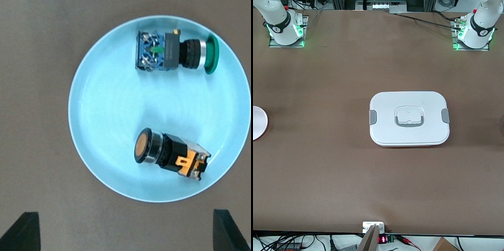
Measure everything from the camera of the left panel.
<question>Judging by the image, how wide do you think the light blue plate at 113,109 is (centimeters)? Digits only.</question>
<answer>18.4</answer>
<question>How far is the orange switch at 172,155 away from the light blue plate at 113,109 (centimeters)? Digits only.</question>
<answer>7.5</answer>
